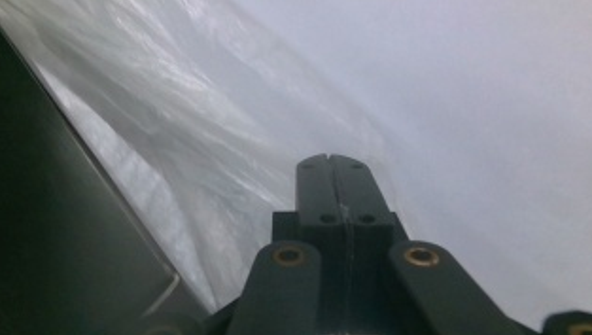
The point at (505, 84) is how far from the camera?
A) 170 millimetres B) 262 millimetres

A) 170 millimetres

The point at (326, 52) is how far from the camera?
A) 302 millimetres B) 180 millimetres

B) 180 millimetres

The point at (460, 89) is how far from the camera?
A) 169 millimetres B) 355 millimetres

A) 169 millimetres

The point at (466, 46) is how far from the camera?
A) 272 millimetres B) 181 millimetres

B) 181 millimetres

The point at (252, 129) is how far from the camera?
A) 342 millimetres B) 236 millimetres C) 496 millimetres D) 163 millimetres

D) 163 millimetres

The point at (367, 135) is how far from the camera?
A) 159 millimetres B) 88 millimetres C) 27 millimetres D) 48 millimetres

A) 159 millimetres

